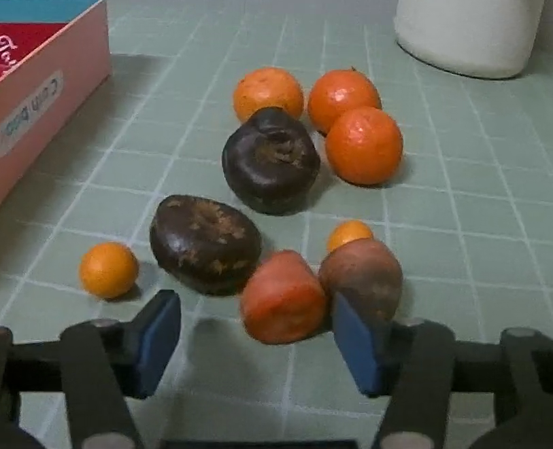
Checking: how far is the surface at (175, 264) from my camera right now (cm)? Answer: 18.1
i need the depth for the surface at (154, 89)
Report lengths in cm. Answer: 32.3
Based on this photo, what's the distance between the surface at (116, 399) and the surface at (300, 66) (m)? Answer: 0.333
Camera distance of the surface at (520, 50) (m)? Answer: 0.366
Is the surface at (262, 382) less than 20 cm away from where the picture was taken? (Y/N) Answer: Y
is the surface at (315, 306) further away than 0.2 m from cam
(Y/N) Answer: N
